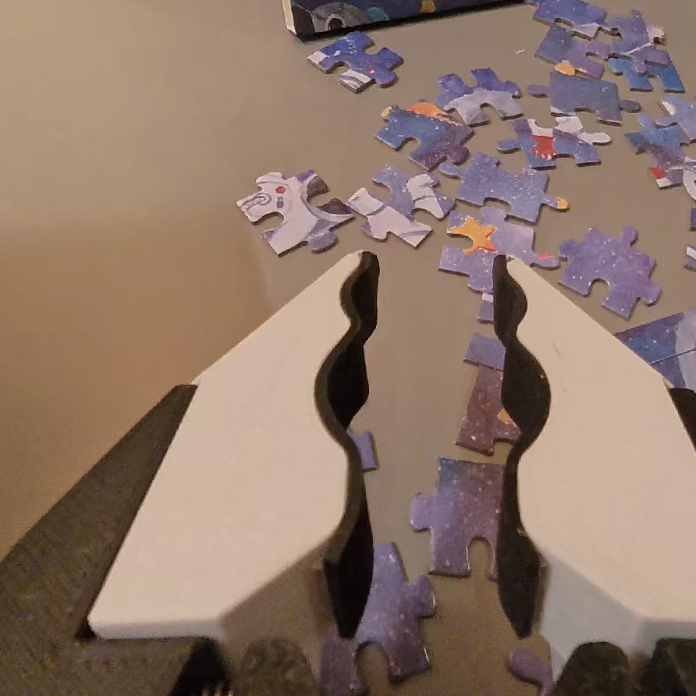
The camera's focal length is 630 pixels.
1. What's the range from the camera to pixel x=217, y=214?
22.2 centimeters.
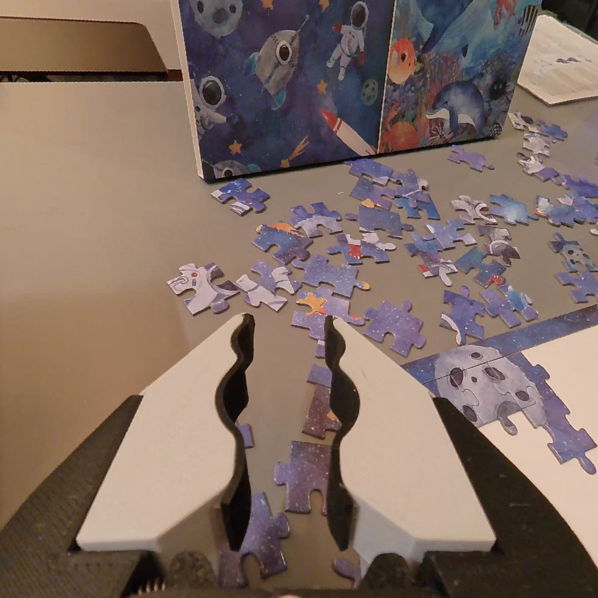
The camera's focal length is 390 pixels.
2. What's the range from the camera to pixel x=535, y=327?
24.6 centimeters.
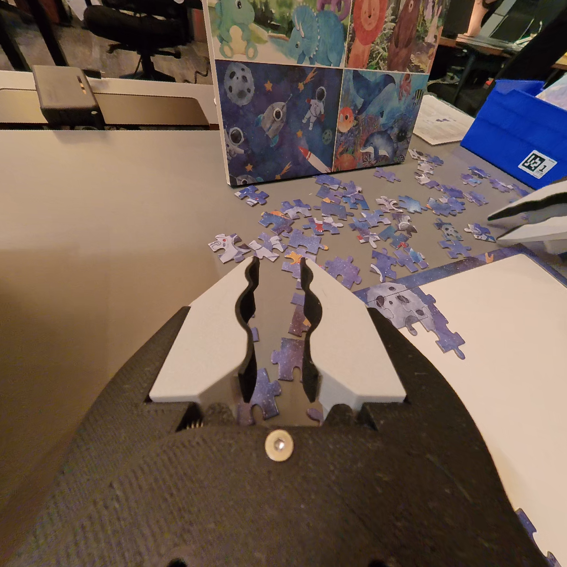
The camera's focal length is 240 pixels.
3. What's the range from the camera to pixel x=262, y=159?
27.9 centimeters.
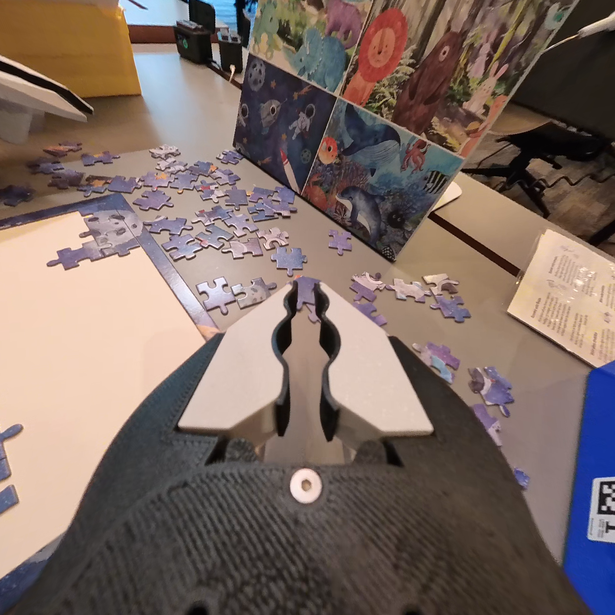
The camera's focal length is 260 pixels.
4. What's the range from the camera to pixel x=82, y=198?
28.7 centimeters.
